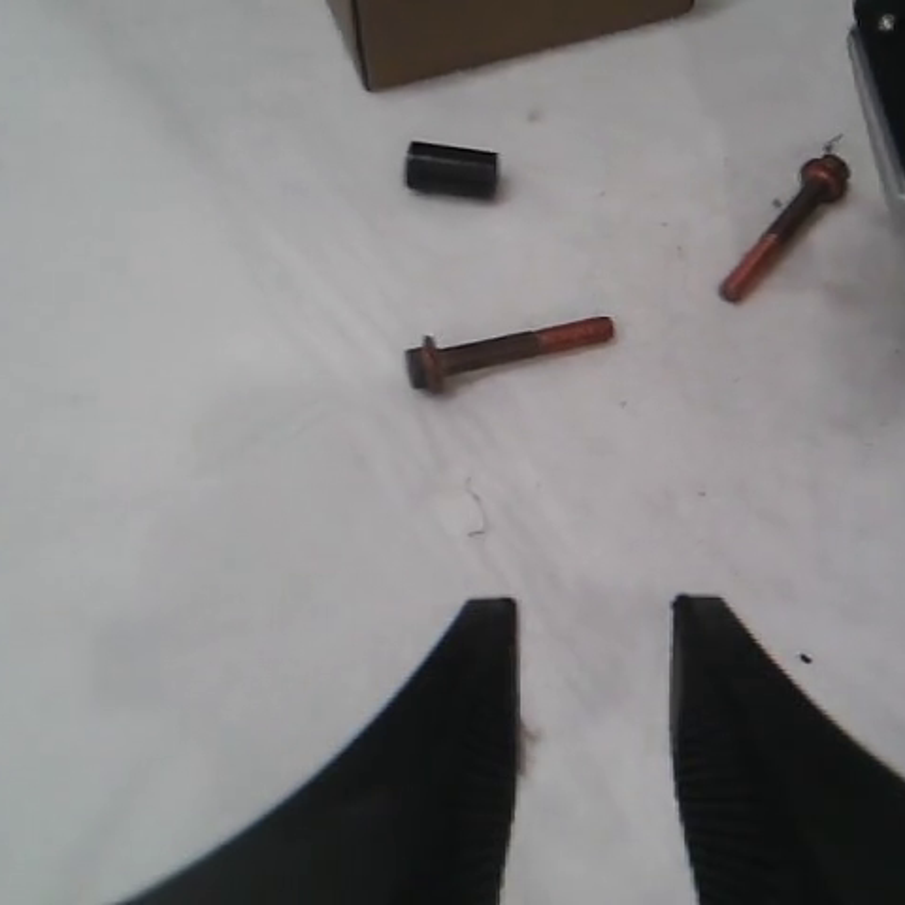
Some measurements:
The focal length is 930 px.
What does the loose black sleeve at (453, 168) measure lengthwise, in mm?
It comes to about 34 millimeters.
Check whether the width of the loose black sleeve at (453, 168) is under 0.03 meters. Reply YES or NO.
YES
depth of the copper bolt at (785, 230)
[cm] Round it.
Looks like 35 centimeters.
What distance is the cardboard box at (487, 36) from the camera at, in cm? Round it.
I'd estimate 38 centimeters.
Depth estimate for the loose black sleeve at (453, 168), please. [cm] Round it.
35 centimeters, roughly.
